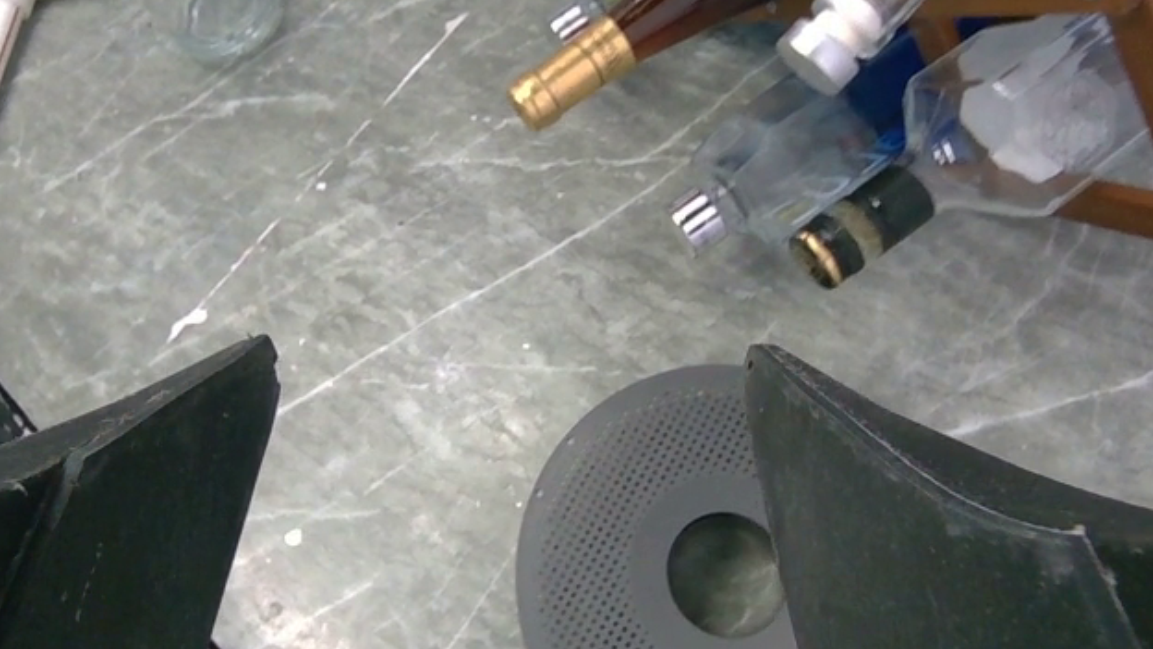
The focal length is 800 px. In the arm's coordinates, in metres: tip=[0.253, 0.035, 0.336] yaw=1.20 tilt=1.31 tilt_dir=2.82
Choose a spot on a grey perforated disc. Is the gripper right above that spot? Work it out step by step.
Grey perforated disc: at (649, 468)
Going straight down, the gripper lands at: (639, 526)
Gap right in the image: about 0.007 m
Gap up in the image: about 0.027 m
Image right, in the arm's axes = (cos(yaw), sin(yaw)) = (cos(1.20), sin(1.20)) = (0.362, 0.932)
Image up, in the arm's axes = (-sin(yaw), cos(yaw)) = (-0.932, 0.362)
Move = gap right * image right + gap up * image up = 0.007 * (0.362, 0.932) + 0.027 * (-0.932, 0.362) = (-0.023, 0.016) m
New position = tip + move = (0.253, 0.035) + (-0.023, 0.016) = (0.230, 0.051) m
Length of the move = sqrt((-0.023)^2 + 0.016^2) = 0.028 m
Lined up (within 0.02 m)? 0.028 >= 0.02, so no
